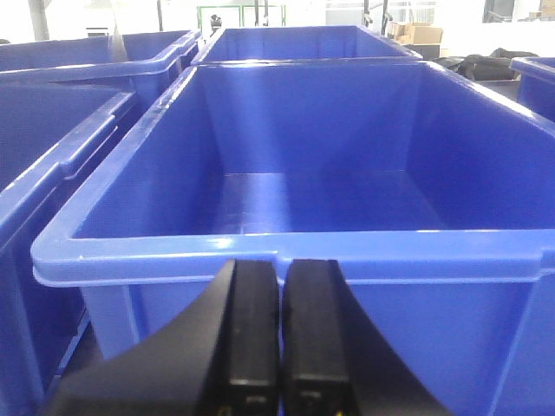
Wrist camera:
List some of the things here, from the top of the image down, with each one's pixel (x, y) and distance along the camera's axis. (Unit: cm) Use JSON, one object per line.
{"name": "blue plastic bin", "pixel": [228, 46], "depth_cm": 104.2}
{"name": "blue plastic bin", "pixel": [155, 60], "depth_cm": 52.1}
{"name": "blue plastic bin", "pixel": [536, 92], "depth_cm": 57.2}
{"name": "blue plastic bin", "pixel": [52, 137], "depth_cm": 52.8}
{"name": "blue plastic bin", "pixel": [432, 190], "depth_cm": 56.7}

